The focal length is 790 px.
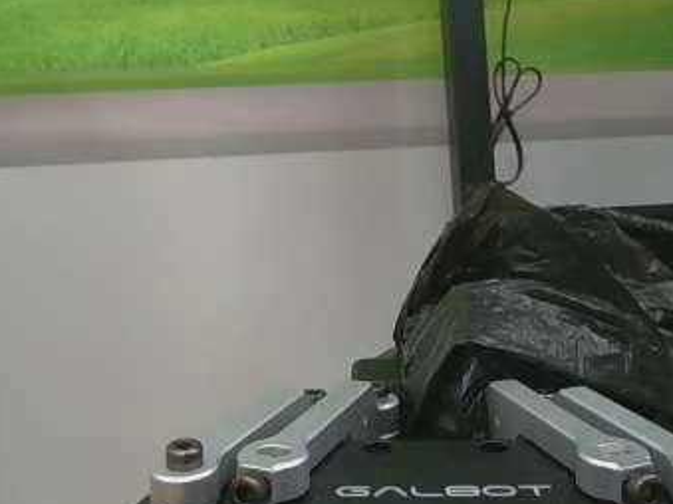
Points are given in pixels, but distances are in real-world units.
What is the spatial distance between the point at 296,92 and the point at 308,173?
0.10 meters

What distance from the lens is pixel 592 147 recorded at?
38.73 inches

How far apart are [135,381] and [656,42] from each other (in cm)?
78.1

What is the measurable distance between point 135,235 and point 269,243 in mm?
157

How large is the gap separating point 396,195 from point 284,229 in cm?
14.2

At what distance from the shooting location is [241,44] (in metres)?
0.95

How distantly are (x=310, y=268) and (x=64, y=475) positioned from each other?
36.8 cm

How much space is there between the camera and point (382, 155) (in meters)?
0.96

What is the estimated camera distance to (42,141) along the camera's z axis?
36.91 inches

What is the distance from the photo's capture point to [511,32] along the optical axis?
97.8 cm

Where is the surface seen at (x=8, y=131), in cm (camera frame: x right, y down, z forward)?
(-38.6, -14.3, 93.5)

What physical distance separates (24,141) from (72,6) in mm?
172

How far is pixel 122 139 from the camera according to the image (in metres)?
0.94

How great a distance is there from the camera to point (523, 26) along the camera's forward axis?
3.211 feet

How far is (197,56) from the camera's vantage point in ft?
3.12

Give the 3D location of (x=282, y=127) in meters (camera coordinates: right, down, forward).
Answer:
(-0.066, -0.152, 0.956)

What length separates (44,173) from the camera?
3.076ft

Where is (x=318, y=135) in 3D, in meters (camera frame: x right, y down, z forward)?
(-0.022, -0.143, 0.959)
